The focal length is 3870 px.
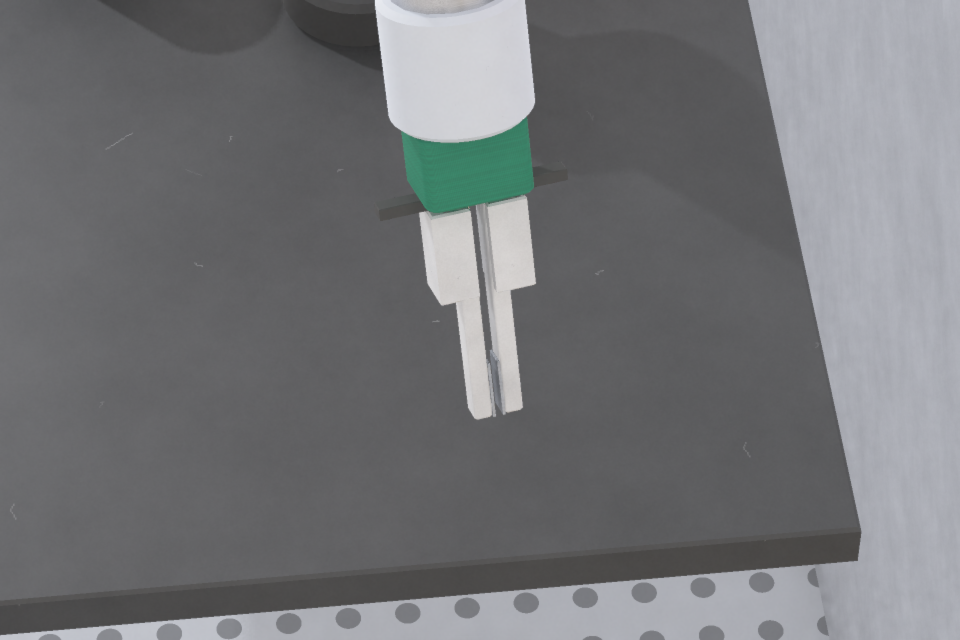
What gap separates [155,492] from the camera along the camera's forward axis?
205.5cm

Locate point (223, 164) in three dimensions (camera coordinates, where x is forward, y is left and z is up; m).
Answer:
(2.205, 0.146, 0.089)

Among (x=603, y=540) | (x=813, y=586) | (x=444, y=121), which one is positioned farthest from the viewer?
(x=813, y=586)

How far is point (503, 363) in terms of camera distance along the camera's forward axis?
1.811 m

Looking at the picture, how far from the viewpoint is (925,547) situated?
268.4 cm

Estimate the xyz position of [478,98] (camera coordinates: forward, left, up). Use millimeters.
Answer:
(1714, 1, 98)

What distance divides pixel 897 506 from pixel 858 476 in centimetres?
16.1

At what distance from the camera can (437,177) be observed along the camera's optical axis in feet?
5.708

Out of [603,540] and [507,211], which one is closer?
[507,211]

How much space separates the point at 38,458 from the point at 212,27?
33.1 centimetres

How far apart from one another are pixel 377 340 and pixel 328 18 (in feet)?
0.742

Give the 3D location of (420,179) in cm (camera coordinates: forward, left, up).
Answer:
(174.8, 2.7, 6.4)

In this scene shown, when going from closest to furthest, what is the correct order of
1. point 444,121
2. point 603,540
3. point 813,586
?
point 444,121, point 603,540, point 813,586

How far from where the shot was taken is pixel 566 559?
203.2cm

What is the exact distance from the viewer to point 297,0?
2.253m

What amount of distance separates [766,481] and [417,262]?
24.3cm

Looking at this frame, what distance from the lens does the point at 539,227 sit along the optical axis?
2.175 metres

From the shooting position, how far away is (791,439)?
2078 millimetres

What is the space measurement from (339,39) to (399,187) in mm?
114

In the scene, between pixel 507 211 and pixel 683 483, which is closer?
pixel 507 211

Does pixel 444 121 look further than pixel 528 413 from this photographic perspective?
No

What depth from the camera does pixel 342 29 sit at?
88.57 inches

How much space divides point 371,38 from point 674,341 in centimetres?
27.9
